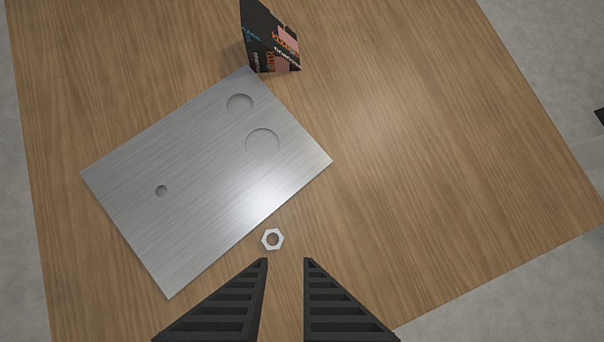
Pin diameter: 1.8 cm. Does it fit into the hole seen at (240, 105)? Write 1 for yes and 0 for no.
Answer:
1
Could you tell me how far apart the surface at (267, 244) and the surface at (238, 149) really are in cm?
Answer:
10.0
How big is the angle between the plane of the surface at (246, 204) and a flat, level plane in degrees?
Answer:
0
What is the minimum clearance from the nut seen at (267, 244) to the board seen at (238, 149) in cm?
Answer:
0.8
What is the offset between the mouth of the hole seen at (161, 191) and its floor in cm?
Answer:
0.6
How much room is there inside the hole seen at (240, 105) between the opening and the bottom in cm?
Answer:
0.5
